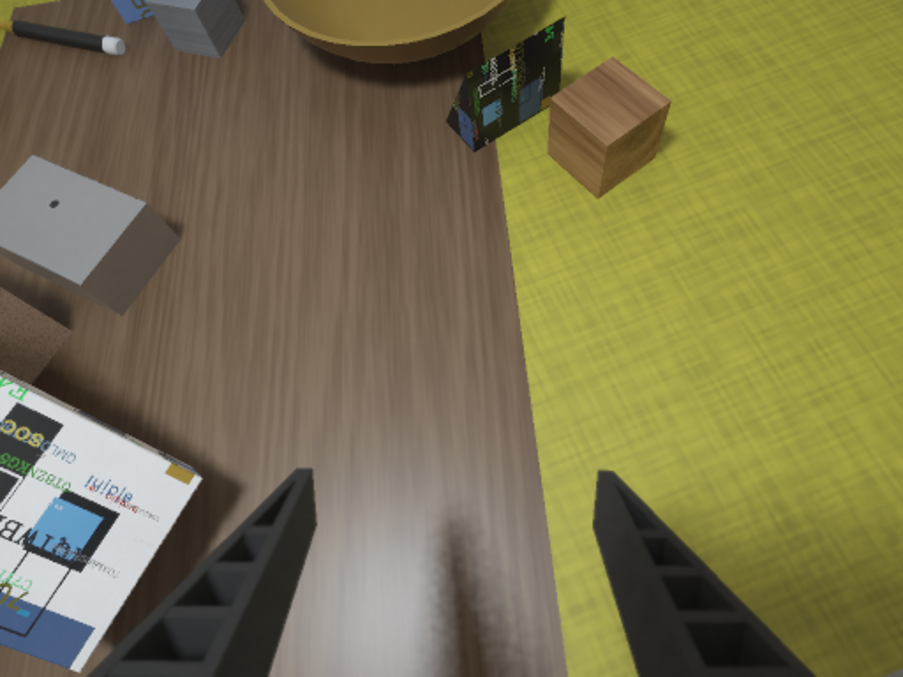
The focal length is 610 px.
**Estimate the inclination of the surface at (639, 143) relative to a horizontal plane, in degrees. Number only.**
90

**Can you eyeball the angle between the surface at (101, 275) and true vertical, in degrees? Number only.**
1

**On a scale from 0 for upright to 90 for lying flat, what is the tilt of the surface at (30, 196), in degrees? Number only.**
90

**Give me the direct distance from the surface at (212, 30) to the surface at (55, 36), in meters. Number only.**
0.102

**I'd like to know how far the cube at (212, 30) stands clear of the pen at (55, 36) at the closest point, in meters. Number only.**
0.029

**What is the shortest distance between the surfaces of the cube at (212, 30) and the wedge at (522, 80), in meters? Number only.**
0.139

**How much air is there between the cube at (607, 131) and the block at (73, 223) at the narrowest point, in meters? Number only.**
0.179

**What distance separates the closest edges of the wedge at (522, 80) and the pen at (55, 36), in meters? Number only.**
0.198

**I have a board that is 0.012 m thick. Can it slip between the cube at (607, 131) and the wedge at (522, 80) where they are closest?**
yes

